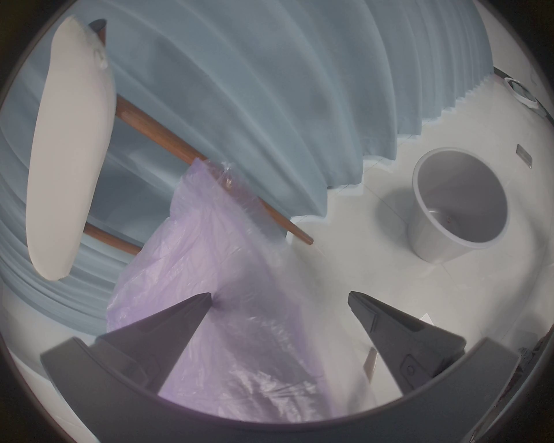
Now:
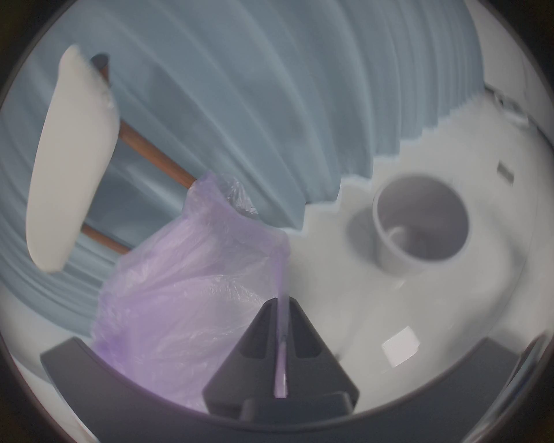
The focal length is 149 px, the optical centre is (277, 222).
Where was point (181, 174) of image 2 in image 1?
[191, 154]
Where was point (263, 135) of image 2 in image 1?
[281, 112]
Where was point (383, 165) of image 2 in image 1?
[406, 146]
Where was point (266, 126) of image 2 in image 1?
[284, 102]
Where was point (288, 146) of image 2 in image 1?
[309, 123]
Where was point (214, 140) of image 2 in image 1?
[229, 117]
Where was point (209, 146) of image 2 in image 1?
[223, 124]
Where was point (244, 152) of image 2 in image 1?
[264, 129]
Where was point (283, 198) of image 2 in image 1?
[306, 181]
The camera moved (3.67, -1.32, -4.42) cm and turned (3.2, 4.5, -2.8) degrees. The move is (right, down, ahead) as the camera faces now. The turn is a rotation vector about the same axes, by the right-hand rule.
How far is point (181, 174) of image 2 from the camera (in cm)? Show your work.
In image 1: (191, 154)
Lens distortion: too large to triangulate
Depth by eye ≈ 24.6 cm
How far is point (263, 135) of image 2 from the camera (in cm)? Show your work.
In image 1: (281, 112)
Lens distortion: too large to triangulate
Depth by eye ≈ 38.9 cm
